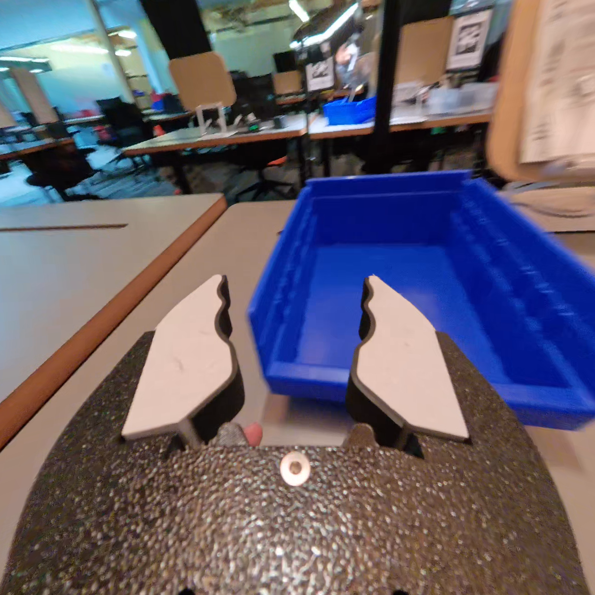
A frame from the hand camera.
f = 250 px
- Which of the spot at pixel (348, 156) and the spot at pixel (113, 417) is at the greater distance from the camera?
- the spot at pixel (348, 156)
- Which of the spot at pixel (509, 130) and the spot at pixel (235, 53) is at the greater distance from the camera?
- the spot at pixel (235, 53)
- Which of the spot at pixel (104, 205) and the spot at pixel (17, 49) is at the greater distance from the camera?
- the spot at pixel (17, 49)
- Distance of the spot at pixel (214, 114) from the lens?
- 5.4 feet
